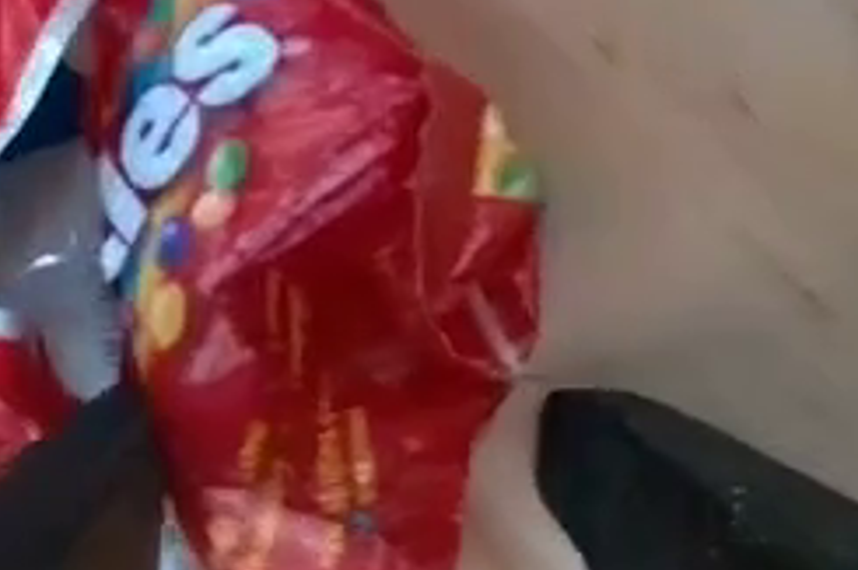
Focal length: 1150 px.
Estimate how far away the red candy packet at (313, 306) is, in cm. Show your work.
True size: about 3.3 cm
Opposite edges: (128, 314), (537, 297)
Apparent size = sqrt((537 - 128)^2 + (314 - 297)^2) = 409 px
Distance from the camera = focal length * true size / apparent size = 1150 * 3.3 / 409 = 9.3 cm
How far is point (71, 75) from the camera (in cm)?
10.5
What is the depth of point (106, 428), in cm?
9.3
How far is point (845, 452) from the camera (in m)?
0.089
